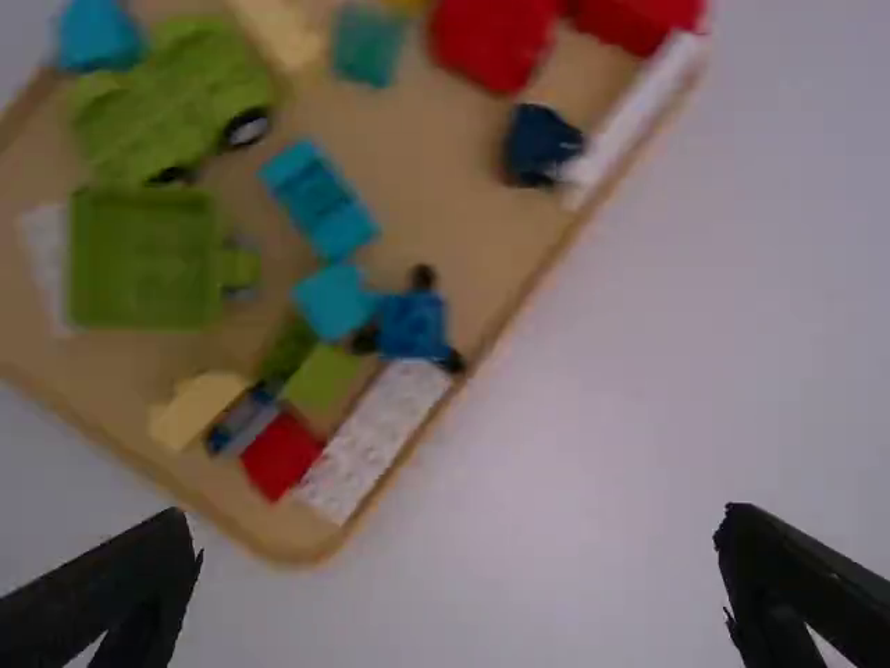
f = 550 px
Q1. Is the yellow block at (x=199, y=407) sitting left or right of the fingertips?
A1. left

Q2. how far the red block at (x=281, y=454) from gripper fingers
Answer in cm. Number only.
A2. 19.7

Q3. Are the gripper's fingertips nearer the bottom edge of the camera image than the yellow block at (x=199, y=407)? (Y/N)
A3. Y

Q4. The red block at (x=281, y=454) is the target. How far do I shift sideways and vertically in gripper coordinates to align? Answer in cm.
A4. 8.8 to the left; 9.7 down

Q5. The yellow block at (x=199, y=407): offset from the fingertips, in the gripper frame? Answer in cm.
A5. 12.3 to the left; 6.9 down; 14.6 forward

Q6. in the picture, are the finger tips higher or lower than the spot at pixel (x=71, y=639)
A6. higher

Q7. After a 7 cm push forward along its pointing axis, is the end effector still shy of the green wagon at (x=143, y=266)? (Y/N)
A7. Y

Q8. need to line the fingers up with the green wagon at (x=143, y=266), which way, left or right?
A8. left

